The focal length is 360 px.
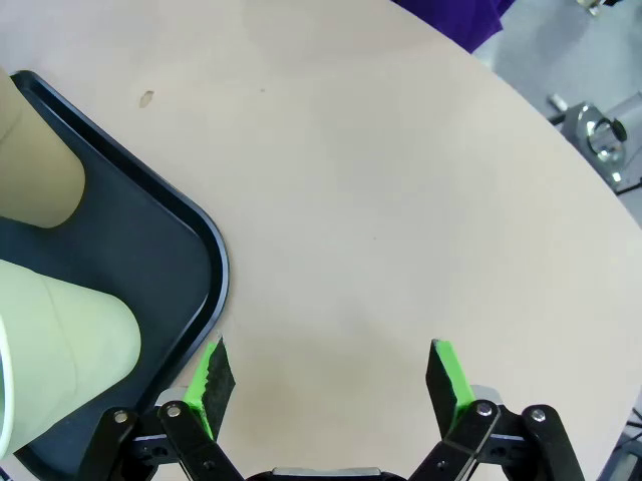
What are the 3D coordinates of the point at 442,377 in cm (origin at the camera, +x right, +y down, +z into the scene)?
(4.0, 4.3, 11.5)

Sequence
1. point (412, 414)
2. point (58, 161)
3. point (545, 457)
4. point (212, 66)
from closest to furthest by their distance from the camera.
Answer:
point (545, 457)
point (58, 161)
point (412, 414)
point (212, 66)

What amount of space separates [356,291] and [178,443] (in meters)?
0.187

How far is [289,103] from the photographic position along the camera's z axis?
27.0cm

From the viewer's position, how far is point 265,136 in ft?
0.865

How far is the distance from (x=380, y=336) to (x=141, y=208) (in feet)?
0.638

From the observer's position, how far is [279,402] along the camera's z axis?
0.235 metres

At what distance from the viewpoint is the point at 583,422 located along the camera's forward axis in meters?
0.263

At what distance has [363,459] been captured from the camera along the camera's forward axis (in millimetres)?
235

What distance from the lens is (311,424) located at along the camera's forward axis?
0.235 metres

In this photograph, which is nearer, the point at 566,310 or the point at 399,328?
the point at 399,328

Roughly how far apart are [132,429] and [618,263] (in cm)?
42.1

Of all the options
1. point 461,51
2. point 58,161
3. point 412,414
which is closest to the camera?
point 58,161

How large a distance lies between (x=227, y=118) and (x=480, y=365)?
10.84 inches

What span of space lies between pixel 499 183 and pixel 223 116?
0.767 feet

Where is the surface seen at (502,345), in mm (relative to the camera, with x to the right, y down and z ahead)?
(142, 76, 263)

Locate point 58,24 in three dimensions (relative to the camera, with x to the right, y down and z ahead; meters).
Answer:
(-0.286, -0.241, 0.256)

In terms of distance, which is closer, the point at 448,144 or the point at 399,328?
the point at 399,328

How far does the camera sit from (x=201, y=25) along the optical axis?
0.896 ft

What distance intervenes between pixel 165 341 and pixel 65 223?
12.2cm

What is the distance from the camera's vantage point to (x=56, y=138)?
0.194 meters

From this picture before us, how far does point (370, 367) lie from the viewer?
24.7 cm

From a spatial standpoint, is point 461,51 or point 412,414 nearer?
point 412,414
